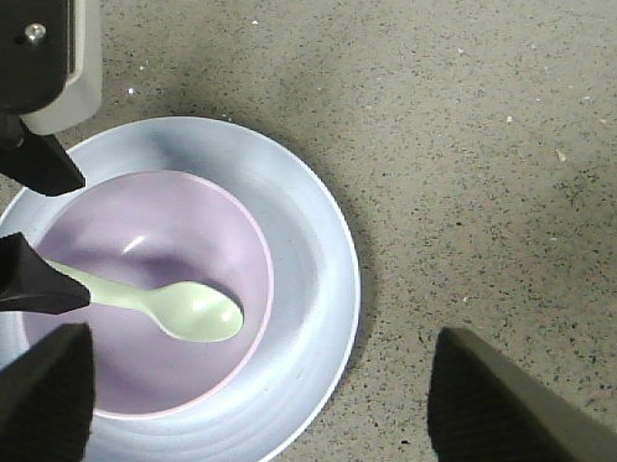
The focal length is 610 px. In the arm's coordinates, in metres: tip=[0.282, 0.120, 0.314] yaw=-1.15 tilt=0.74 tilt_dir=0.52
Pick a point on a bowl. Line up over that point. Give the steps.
Bowl: at (150, 229)
Spot straight below the gripper: (292, 424)
Gap right in the image ~ -0.086 m
Gap up in the image ~ 0.112 m
Image right, in the arm's axes = (cos(yaw), sin(yaw)) = (cos(-1.15), sin(-1.15)) = (0.408, -0.913)
Image up, in the arm's axes = (-sin(yaw), cos(yaw)) = (0.913, 0.408)
Move = gap right * image right + gap up * image up = -0.086 * (0.408, -0.913) + 0.112 * (0.913, 0.408) = (0.067, 0.124) m
Goal = tip + move = (0.282, 0.120) + (0.067, 0.124) = (0.349, 0.244) m
Distance to move = sqrt(0.067**2 + 0.124**2) = 0.141 m
Lined up already (within 0.02 m)? 0.141 >= 0.02, so no
